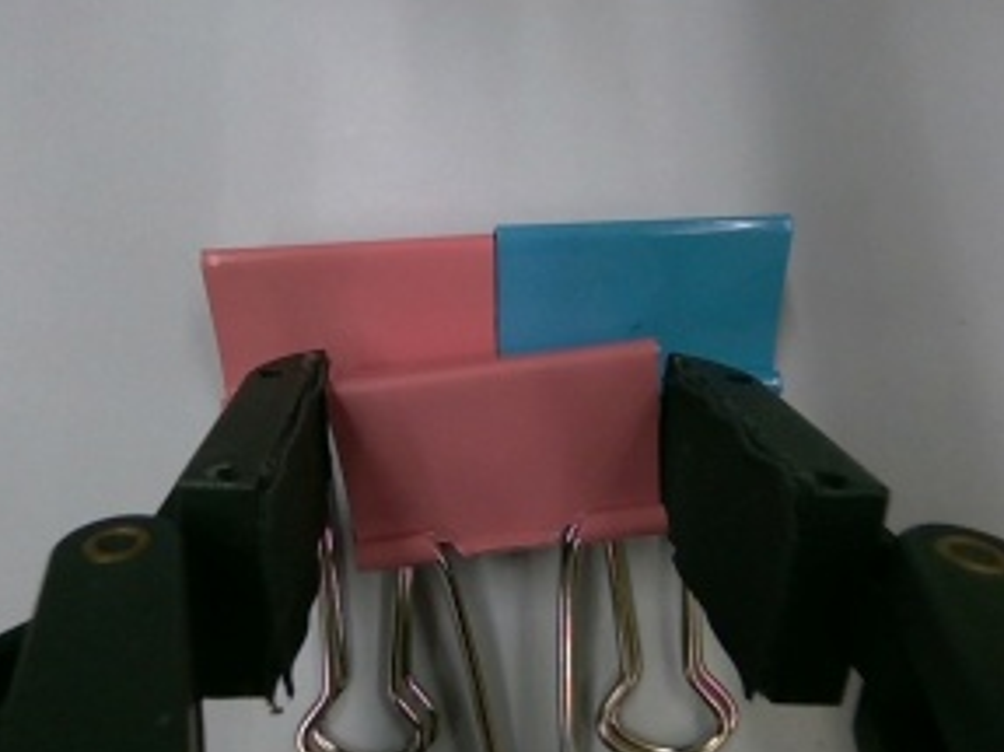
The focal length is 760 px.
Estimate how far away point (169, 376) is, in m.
0.120
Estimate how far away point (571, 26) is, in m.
0.136
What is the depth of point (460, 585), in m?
0.109
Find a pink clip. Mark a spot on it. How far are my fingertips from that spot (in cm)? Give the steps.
Where the fingertips would meet: pixel (479, 412), depth ≈ 11.2 cm
Pink clip: pixel (498, 449), depth ≈ 8.6 cm
Ahead = object depth − fingertip depth = 8.6 − 11.2 = -2.6 cm
Right of the fingertips ≈ 0.0 cm
Down from the fingertips ≈ 0.2 cm
Distance = √(ahead² + right² + down²) = √((-2.6)² + 0.0² + 0.2²) = 2.6 cm
